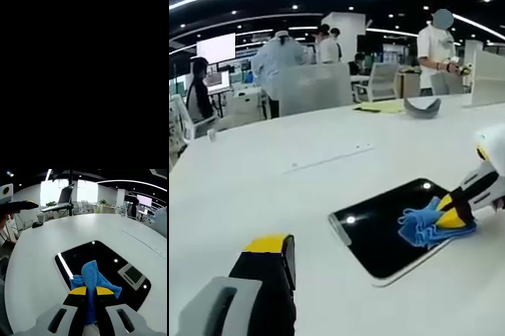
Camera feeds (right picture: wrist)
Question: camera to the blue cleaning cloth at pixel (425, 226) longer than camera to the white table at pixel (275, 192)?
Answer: no

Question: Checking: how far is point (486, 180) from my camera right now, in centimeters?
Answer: 24.0cm

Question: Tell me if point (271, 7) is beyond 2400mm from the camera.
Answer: yes

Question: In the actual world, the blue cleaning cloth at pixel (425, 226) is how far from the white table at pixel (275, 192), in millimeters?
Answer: 322mm

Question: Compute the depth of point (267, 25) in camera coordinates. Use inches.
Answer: 203.2in

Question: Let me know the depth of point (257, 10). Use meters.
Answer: 4.329m

